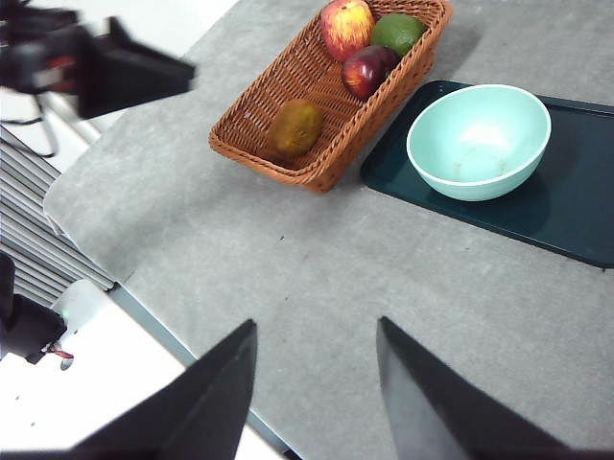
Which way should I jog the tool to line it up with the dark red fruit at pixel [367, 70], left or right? Right.
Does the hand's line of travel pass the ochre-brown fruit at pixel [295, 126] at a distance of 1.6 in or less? Yes.
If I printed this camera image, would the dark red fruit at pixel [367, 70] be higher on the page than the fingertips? Yes.
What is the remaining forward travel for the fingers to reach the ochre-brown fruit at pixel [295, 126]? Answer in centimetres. 40 cm.
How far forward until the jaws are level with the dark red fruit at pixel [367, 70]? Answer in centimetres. 42 cm.
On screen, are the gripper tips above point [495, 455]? Yes.
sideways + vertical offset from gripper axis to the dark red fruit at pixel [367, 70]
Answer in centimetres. Right by 6 cm, up by 6 cm.
